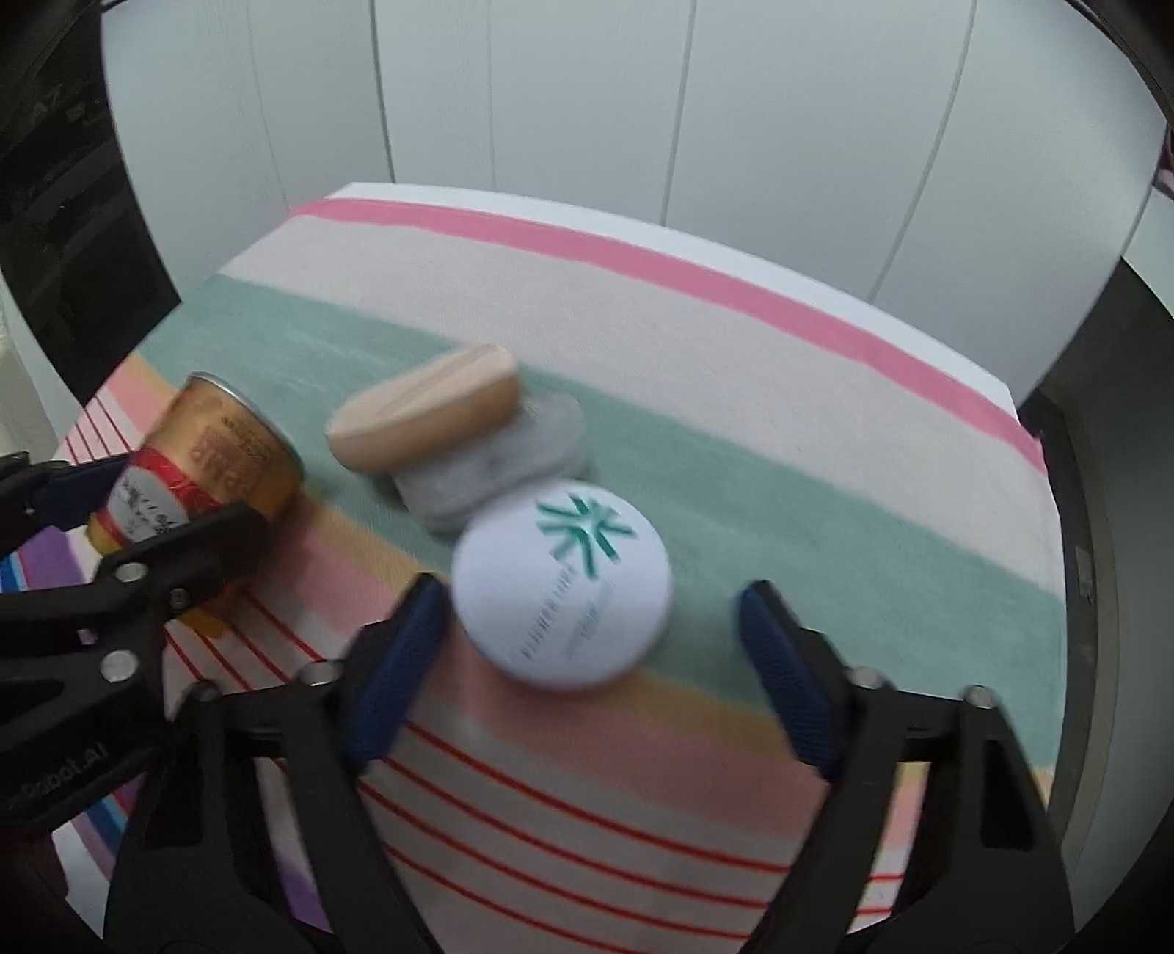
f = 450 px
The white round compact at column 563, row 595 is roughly 2.2 inches across.
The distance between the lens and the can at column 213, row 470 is 3.4 inches.
